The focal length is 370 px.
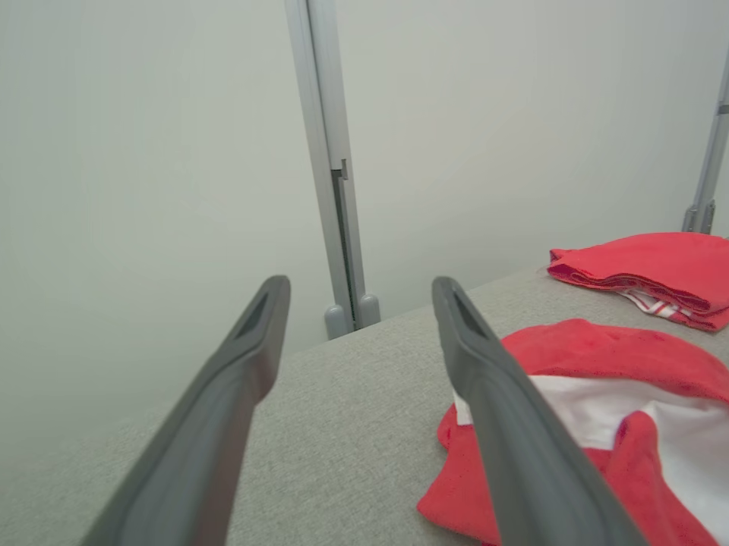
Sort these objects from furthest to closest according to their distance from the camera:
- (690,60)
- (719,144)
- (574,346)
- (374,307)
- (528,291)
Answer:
(719,144) → (690,60) → (374,307) → (528,291) → (574,346)

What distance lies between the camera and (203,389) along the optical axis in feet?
0.23

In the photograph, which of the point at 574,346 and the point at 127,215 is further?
the point at 127,215

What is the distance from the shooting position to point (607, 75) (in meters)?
0.72

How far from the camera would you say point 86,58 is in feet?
1.38

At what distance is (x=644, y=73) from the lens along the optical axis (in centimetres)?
75.8

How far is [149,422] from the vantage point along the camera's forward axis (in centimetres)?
32.4

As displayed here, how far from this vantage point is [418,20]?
54.7 centimetres

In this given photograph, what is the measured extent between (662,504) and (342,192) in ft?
1.80

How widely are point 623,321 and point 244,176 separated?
0.50m

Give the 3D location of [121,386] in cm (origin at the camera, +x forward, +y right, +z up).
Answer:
(58.1, -37.7, -17.8)

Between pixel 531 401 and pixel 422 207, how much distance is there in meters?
0.63

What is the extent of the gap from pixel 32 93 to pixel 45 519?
443 millimetres

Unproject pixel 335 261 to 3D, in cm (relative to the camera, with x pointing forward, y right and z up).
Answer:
(65.1, -4.9, 1.9)

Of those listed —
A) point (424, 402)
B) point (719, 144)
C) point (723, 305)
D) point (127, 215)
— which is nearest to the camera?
point (424, 402)

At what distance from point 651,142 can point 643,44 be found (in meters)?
0.23

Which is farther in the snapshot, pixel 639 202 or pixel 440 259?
pixel 639 202

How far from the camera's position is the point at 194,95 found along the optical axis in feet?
1.56

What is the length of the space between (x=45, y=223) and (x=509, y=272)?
81.7 cm

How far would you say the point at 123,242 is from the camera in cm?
50.9

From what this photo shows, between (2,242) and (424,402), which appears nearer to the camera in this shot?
(424,402)

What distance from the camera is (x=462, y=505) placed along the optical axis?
194mm

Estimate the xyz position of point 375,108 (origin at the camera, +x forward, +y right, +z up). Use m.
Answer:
(0.575, 0.019, 0.258)
